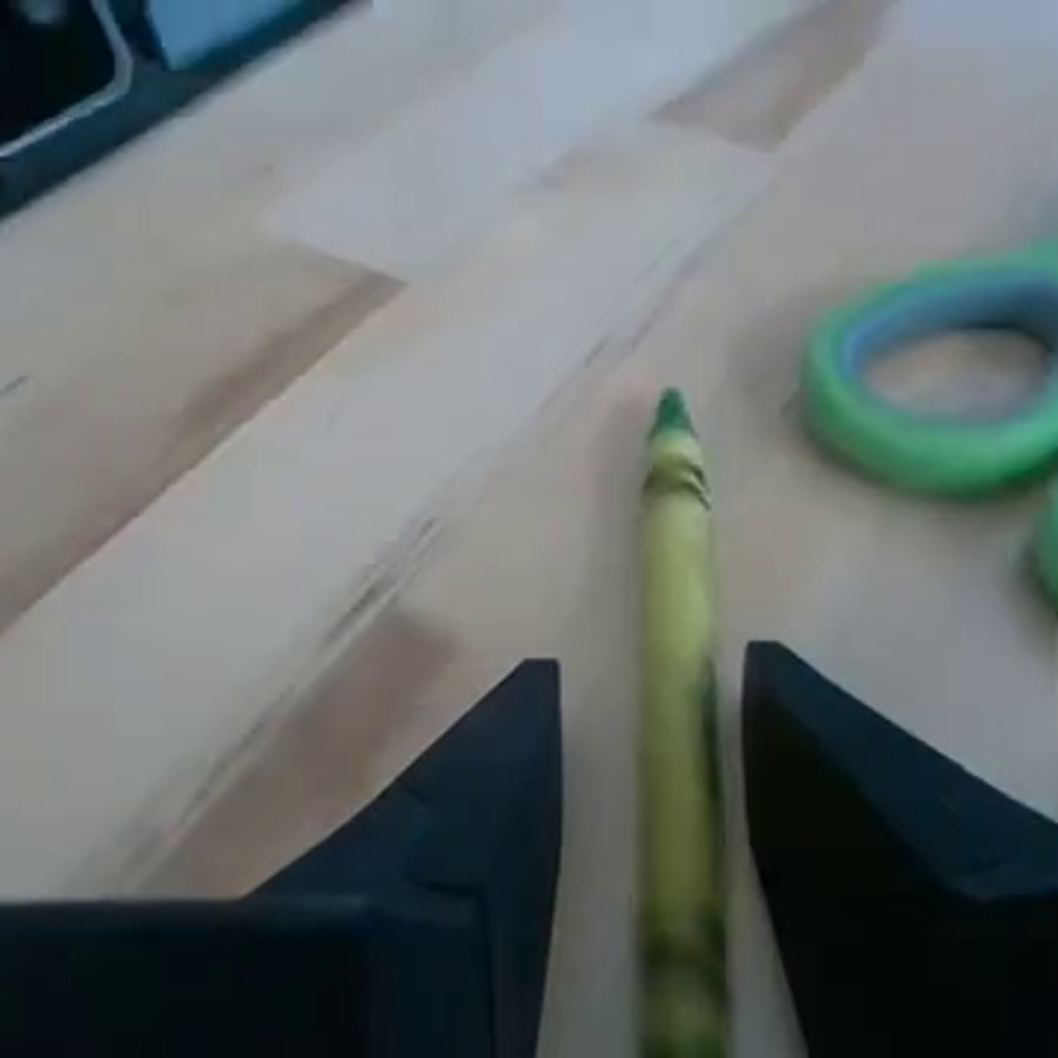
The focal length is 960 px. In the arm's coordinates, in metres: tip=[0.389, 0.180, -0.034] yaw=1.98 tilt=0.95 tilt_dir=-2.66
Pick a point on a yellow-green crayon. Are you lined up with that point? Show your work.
Yellow-green crayon: pixel (677, 662)
Where the gripper would land if lowered vertically: (651, 691)
Gap right in the picture: about 0.003 m
Gap up in the picture: about 0.002 m
Picture right, in the arm's axes = (cos(yaw), sin(yaw)) = (cos(1.98), sin(1.98)) = (-0.398, 0.917)
Picture up, in the arm's axes = (-sin(yaw), cos(yaw)) = (-0.917, -0.398)
Move = gap right * picture right + gap up * picture up = 0.003 * (-0.398, 0.917) + 0.002 * (-0.917, -0.398) = (-0.003, 0.002) m
Target = tip + move = (0.389, 0.180) + (-0.003, 0.002) = (0.386, 0.182) m
Length of the move = sqrt((-0.003)^2 + 0.002^2) = 0.004 m
Lined up (within 0.02 m)? 0.004 < 0.02, so yes
